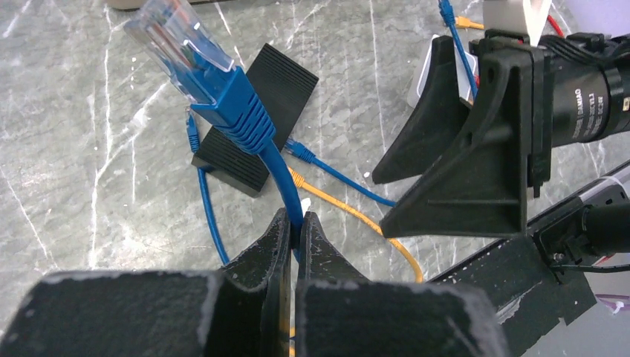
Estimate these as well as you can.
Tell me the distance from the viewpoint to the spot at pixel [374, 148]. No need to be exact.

0.37 meters, roughly.

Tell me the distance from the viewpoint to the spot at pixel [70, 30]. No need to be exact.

0.30 meters, roughly.

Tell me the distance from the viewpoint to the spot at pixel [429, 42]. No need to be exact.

0.41 meters, roughly.

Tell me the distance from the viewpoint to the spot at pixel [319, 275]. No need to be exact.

0.08 meters, roughly.

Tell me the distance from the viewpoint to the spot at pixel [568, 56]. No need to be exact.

0.17 meters, roughly.

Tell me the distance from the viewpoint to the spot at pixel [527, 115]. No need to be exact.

0.15 meters, roughly.

